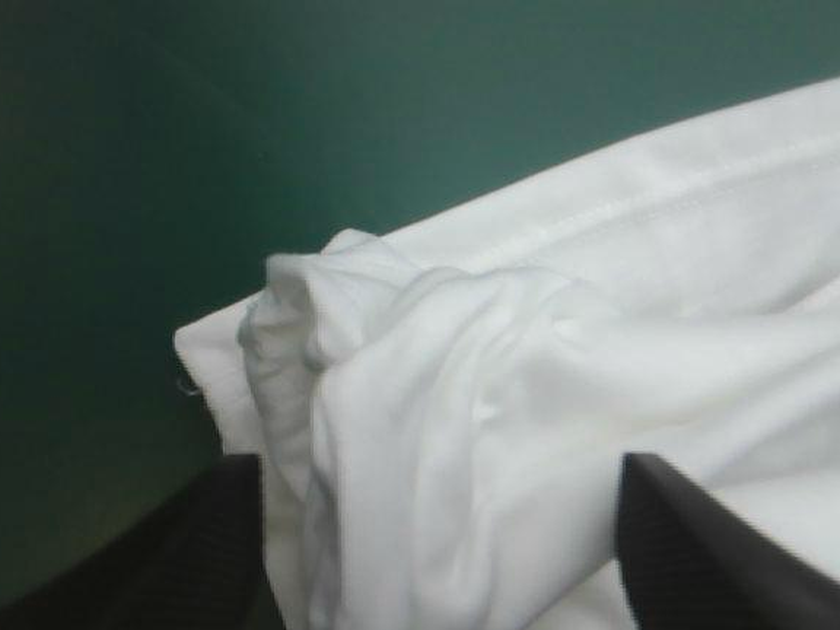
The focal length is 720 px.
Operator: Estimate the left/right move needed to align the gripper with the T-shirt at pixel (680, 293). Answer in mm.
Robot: Right: 63 mm
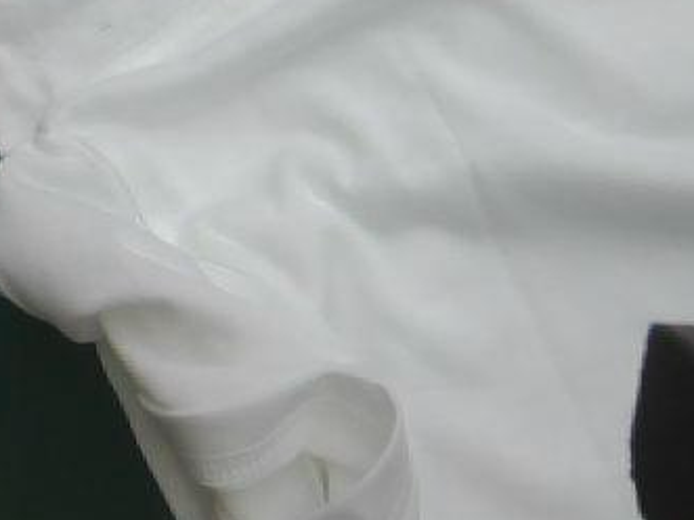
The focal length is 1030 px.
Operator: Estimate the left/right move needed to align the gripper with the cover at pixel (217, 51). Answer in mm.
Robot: Left: 17 mm
